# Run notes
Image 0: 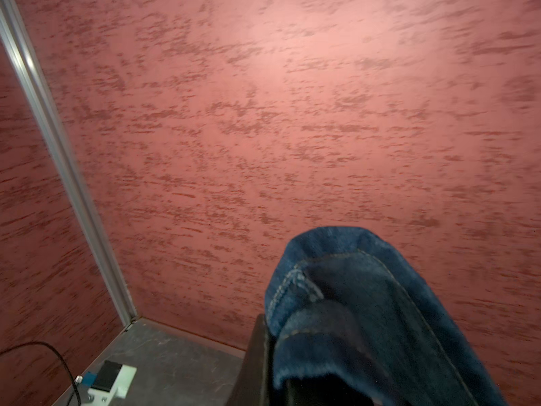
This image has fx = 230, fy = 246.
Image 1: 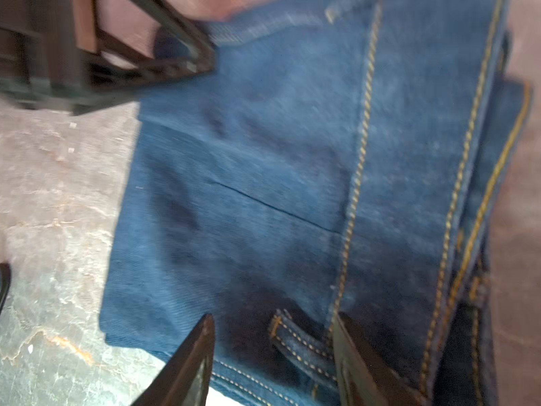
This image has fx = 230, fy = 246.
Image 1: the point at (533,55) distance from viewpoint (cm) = 12
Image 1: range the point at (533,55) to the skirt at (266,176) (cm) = 15
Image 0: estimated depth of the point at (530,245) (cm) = 35
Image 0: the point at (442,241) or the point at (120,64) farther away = point at (120,64)
